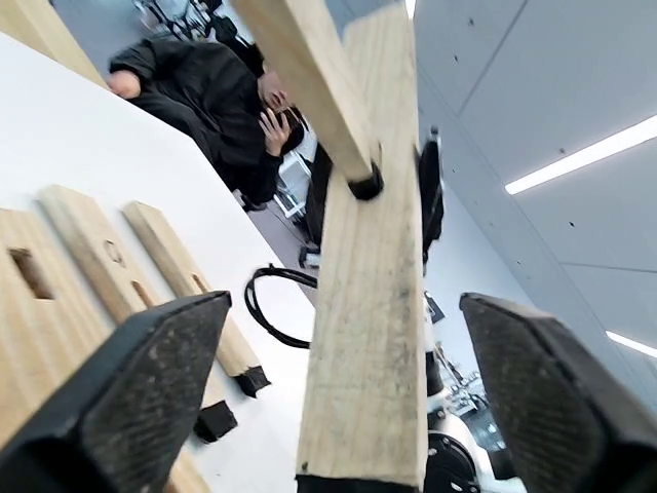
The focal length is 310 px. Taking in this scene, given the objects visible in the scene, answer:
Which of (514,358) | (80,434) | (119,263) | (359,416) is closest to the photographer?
(80,434)

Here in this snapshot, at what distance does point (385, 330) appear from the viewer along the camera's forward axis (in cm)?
10.4

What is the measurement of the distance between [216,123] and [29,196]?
95.8cm

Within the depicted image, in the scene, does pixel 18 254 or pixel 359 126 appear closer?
pixel 359 126

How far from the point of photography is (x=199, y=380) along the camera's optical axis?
0.264ft

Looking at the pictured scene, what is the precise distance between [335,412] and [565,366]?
6.5 centimetres

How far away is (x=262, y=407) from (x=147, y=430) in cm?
30.6

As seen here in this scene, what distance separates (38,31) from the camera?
17.76 inches

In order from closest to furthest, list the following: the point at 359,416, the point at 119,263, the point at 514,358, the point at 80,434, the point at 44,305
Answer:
the point at 80,434 < the point at 514,358 < the point at 359,416 < the point at 44,305 < the point at 119,263

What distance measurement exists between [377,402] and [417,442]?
0.049 ft

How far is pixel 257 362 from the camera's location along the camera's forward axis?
33.8cm

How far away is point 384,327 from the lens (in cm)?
10.4

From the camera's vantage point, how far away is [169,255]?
12.68 inches

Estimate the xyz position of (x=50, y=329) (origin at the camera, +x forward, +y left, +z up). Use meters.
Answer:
(0.183, 0.170, -0.035)

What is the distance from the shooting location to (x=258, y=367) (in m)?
0.335

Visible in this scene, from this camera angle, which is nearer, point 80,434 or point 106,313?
point 80,434

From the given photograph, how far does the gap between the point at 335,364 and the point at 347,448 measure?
24mm

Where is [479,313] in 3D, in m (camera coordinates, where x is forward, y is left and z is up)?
(0.085, -0.039, -0.012)

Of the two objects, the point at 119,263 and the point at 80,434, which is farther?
the point at 119,263

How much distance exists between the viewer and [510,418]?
70mm

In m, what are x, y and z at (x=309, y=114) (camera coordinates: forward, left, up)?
(0.099, 0.009, 0.049)

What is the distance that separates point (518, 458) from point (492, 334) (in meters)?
0.027

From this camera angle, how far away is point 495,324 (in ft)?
0.256
